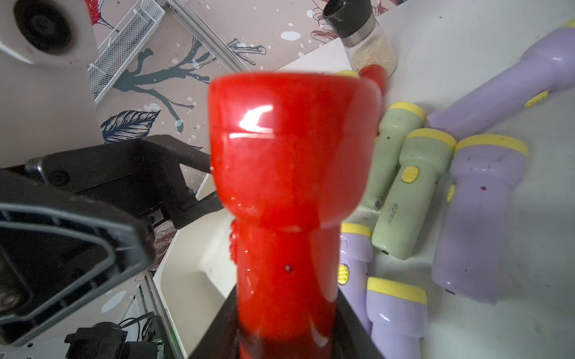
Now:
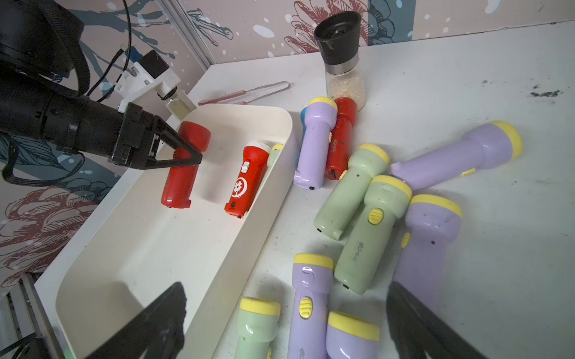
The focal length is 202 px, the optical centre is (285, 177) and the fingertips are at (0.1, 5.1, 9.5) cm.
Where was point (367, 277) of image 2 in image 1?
[407, 239]
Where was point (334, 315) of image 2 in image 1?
[372, 279]
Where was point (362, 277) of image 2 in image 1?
[401, 239]
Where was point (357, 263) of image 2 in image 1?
[392, 225]
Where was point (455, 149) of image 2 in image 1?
[512, 75]
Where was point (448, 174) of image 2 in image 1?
[504, 108]
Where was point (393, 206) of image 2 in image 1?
[432, 160]
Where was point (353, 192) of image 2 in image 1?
[386, 156]
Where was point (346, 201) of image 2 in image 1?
[380, 167]
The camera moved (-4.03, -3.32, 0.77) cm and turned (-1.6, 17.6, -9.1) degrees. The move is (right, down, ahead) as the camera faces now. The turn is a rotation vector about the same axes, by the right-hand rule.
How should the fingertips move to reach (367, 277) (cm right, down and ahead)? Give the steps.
Match in image 1: (407, 239)
Lens distortion: small
With the camera's turn undone = (407, 239) rotated by (1.6, -17.6, 9.1) degrees = (324, 238)
Parallax in x = 324 - 367 = -43 px
Pixels from centre = 324 - 285 = 39 px
Depth = (focal length * move right - pixels from centre * move ahead) / parallax = (202 * (-4.03) - 39 * 0.77) / (-43) = (-814.06 - 30.03) / (-43) = -844.09 / (-43) = 19.6 cm
Right of the camera ~ 7.9 cm
Down from the camera ~ 9.1 cm
From the fingertips = (right, down, depth) - fingertips = (7.9, 9.1, 19.6) - (0.1, 5.1, 9.5) = (7.8, 4.0, 10.1) cm
Would the fingertips close on that exact spot? no
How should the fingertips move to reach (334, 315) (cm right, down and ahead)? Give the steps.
Match in image 1: (372, 279)
Lens distortion: small
With the camera's turn undone = (372, 279) rotated by (1.6, -17.6, 9.1) degrees = (290, 272)
Parallax in x = 290 - 334 = -44 px
Pixels from centre = 290 - 285 = 5 px
Depth = (focal length * move right - pixels from centre * move ahead) / parallax = (202 * (-4.03) - 5 * 0.77) / (-44) = (-814.06 - 3.85) / (-44) = -817.91 / (-44) = 18.6 cm
Right of the camera ~ 4.4 cm
Down from the camera ~ 11.8 cm
From the fingertips = (right, down, depth) - fingertips = (4.4, 11.8, 18.6) - (0.1, 5.1, 9.5) = (4.3, 6.7, 9.1) cm
Would the fingertips close on that exact spot? no
